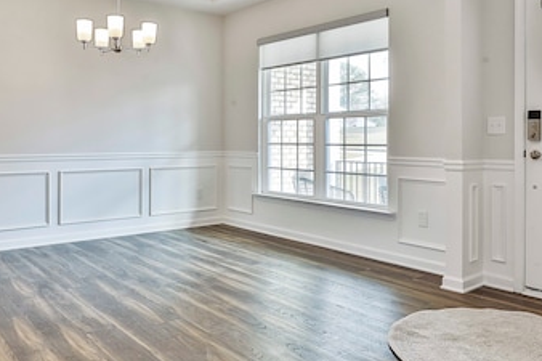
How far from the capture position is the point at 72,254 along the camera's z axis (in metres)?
4.67

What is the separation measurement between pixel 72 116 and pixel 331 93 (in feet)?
8.95

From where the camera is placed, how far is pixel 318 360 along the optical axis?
2.51 meters

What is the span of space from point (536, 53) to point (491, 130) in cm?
61

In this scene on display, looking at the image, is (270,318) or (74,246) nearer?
(270,318)

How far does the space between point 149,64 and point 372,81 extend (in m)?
2.65

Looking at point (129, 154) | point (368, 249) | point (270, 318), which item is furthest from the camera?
point (129, 154)

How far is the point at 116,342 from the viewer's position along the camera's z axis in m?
2.69

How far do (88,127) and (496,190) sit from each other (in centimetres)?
401

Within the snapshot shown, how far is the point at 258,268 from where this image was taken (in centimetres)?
422

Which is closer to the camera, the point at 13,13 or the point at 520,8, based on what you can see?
the point at 520,8

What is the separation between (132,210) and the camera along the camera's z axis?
223 inches

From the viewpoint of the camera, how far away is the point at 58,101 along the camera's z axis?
16.6 ft

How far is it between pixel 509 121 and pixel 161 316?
2762mm

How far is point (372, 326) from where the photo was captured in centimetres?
296

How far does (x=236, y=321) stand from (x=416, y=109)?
2.38 meters

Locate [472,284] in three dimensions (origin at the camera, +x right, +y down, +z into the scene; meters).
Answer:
(1.45, 0.75, 3.72)

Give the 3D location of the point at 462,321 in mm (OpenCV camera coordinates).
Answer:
(1117, 819, 3024)

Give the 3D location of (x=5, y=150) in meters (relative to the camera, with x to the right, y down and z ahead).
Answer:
(-2.62, -0.30, 4.79)

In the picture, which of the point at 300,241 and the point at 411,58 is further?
the point at 300,241

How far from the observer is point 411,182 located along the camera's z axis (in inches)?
170

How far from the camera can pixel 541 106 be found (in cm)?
346

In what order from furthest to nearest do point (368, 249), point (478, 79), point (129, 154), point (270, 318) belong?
point (129, 154) → point (368, 249) → point (478, 79) → point (270, 318)
